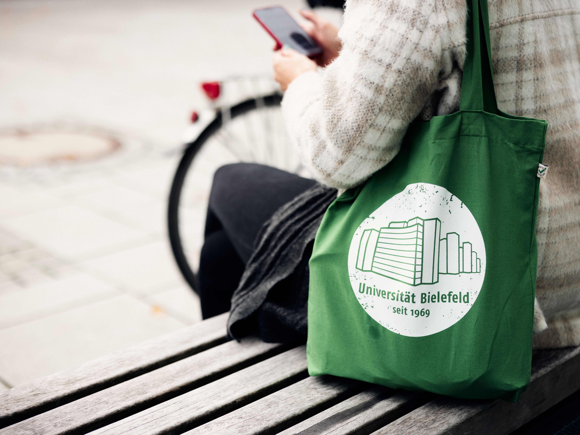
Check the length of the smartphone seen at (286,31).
~0.15 m

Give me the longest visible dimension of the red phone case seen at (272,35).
~0.15 m

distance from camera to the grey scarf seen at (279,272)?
~1.59 m

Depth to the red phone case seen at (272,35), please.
~1.76 m

